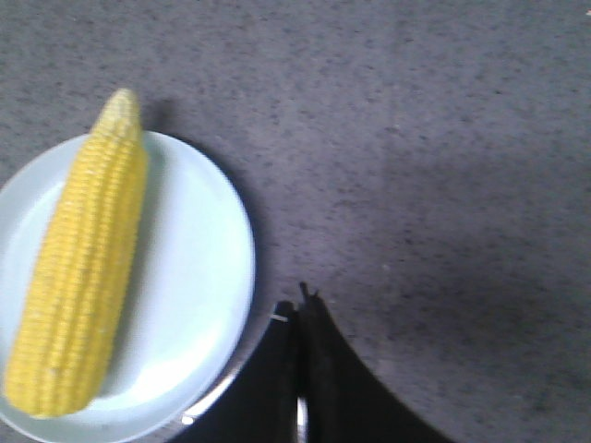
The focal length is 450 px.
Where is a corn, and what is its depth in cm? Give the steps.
Location: (58, 364)
Endpoints: (43, 417), (133, 94)
Size in pixels = sqrt((133 - 43)**2 + (417 - 94)**2) = 335 px
Actual size ~ 18.2 cm
Depth = focal length * actual size / size in pixels = 450 * 18.2 / 335 = 24.4 cm
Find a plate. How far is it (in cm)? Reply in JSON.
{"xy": [189, 295], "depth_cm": 27.3}
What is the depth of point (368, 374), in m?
0.080
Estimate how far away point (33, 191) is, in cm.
29.5
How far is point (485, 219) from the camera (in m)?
0.256
